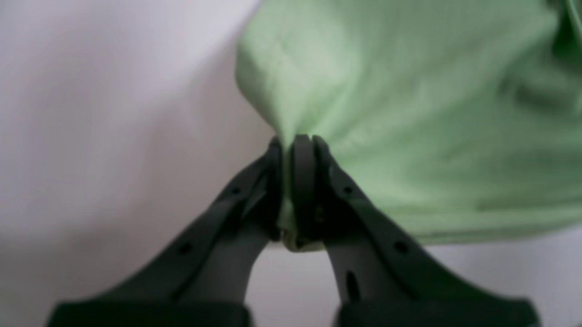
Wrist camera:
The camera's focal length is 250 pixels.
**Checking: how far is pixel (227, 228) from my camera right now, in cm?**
7 centimeters

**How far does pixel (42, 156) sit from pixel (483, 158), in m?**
0.38 meters

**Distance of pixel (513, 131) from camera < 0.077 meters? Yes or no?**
No

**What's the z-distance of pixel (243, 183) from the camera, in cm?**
9 centimeters

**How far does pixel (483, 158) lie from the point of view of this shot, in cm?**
16 centimeters

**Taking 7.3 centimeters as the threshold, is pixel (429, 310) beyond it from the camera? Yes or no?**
No

